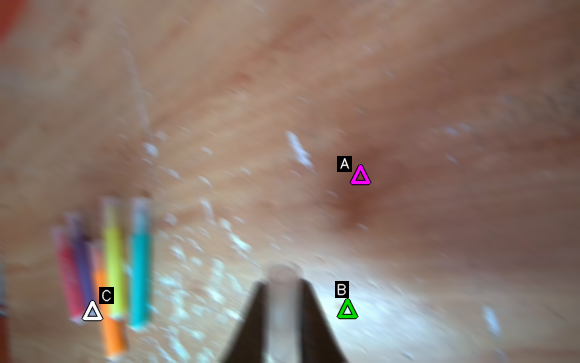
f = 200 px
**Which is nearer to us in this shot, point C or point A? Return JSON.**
{"answer": "point A"}

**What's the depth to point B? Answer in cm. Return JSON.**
{"answer_cm": 13.8}

